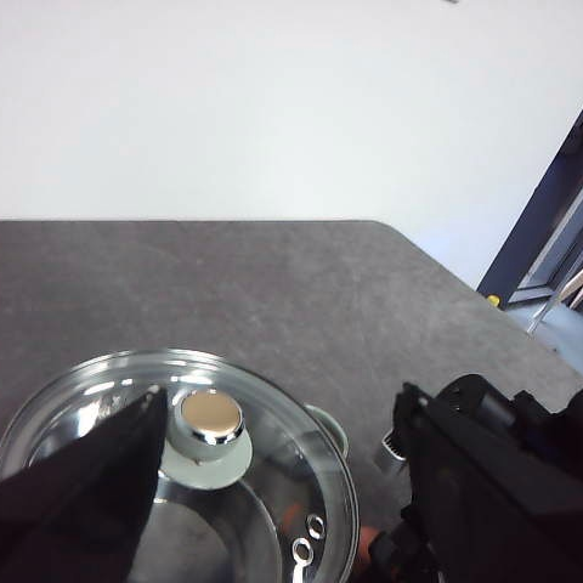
<question>What's the lateral misalignment of the lid relative to the jaws?</question>
<answer>Looks like 0.025 metres left.</answer>
<question>How far must the jaws travel forward to reach the level of the lid?</question>
<answer>0.264 metres more.</answer>
